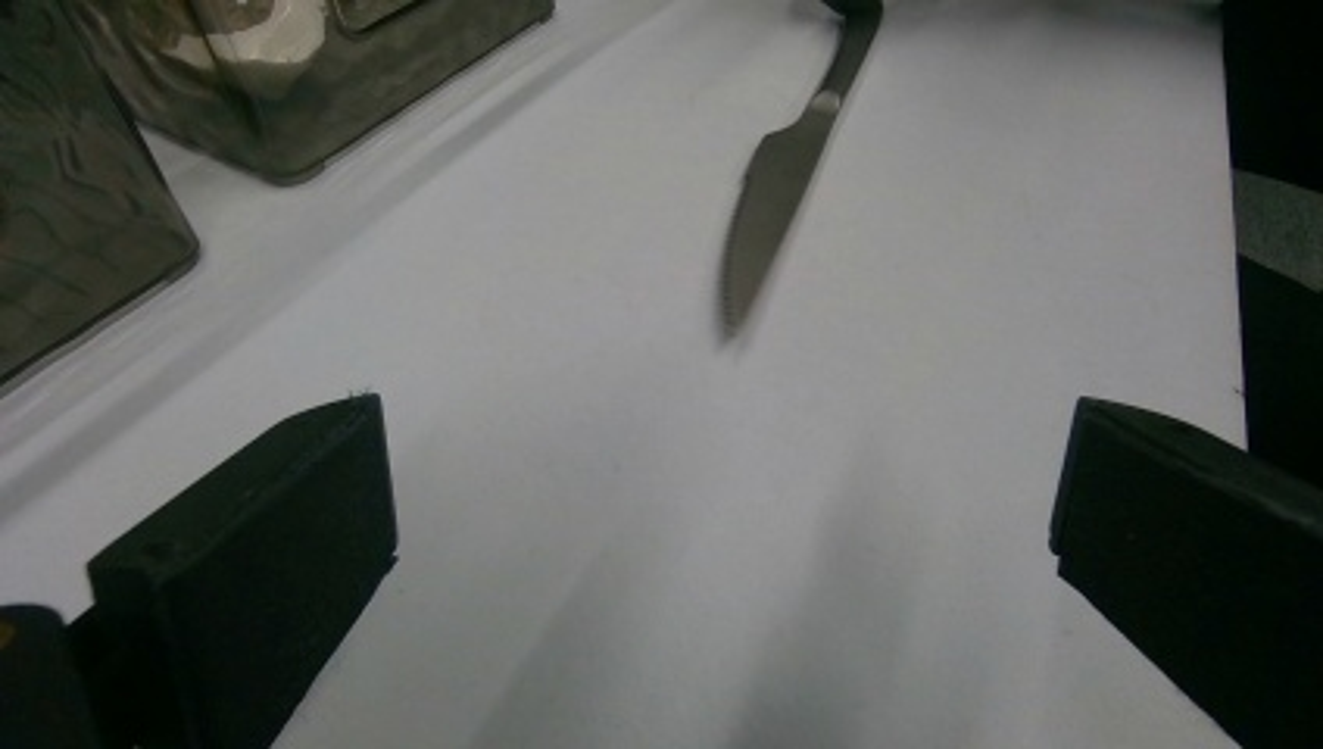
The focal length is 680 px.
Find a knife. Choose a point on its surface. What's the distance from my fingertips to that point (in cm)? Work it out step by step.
Where the fingertips would meet: pixel (719, 419), depth ≈ 11.4 cm
Knife: pixel (775, 201), depth ≈ 22.0 cm
Forward = object depth - fingertip depth = 22.0 - 11.4 = 10.6 cm
Right of the fingertips ≈ 2.7 cm
Down from the fingertips ≈ -6.4 cm
Total distance = sqrt(forward^2 + right^2 + down^2) = sqrt(10.6^2 + 2.7^2 + (-6.4)^2) = 12.7 cm
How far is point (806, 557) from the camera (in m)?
0.145
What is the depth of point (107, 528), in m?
0.137
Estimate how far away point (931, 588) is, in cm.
14.2
